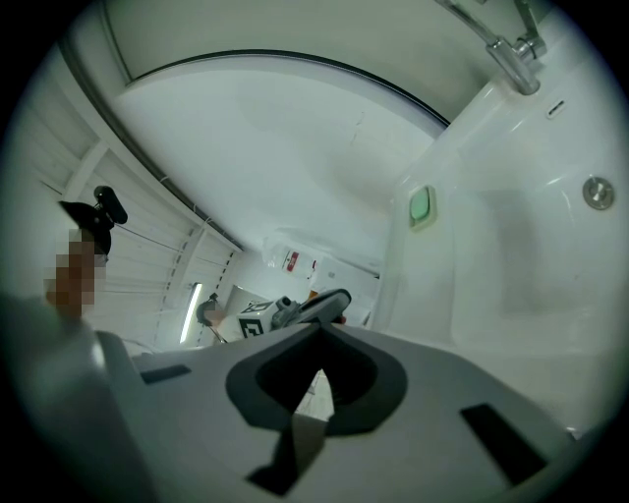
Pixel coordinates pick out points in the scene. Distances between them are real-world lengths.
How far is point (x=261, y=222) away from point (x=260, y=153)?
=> 91.9 cm
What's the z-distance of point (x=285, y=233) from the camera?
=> 144.6 cm
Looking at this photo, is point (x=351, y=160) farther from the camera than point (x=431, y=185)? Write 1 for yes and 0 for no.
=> 1
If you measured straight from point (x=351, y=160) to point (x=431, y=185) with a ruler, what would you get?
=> 26.2 cm
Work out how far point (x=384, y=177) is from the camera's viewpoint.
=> 45.3 cm
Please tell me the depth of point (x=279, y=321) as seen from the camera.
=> 22.2 cm
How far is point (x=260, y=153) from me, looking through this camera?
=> 54.2 cm
